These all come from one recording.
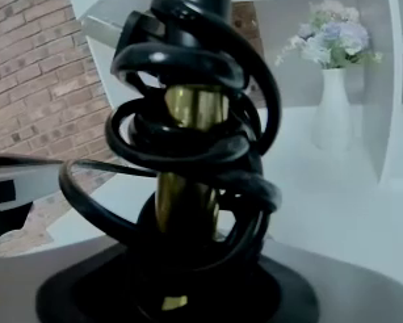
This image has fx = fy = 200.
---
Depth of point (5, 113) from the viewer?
The camera is 609 mm from point (5, 113).

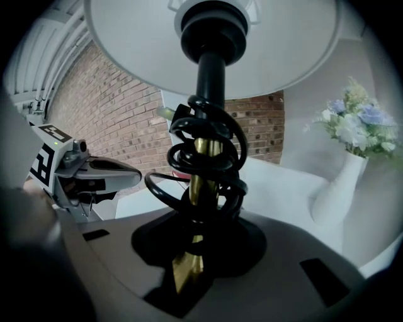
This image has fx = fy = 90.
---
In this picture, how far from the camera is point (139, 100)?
The depth is 580 mm.

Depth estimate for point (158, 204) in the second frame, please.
It's 326 mm away.

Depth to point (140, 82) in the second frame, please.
It's 525 mm away.

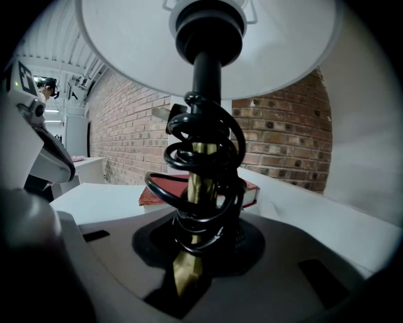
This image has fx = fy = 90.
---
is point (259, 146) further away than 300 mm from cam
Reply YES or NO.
YES

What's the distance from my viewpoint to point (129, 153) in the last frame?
Maybe 759 mm.

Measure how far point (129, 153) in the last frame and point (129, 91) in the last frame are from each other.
Approximately 641 mm.

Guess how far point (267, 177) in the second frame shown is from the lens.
About 334 mm.

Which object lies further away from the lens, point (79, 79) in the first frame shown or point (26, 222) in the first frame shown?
Looks like point (26, 222) in the first frame shown.

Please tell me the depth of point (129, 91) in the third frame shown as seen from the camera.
About 694 mm.

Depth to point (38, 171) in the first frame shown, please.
Around 147 mm.

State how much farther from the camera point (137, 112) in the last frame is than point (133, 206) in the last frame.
by 487 mm

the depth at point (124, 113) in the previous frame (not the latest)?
About 615 mm.

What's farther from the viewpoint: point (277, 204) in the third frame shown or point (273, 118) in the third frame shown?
Point (273, 118) in the third frame shown is the farther one.

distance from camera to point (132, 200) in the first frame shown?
Point (132, 200) in the first frame shown sits about 492 mm away.

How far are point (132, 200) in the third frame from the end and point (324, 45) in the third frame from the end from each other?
About 564 mm.

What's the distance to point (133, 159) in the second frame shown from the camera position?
I'd say 781 mm.

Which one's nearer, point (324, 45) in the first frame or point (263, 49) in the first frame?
The nearer one is point (324, 45) in the first frame.

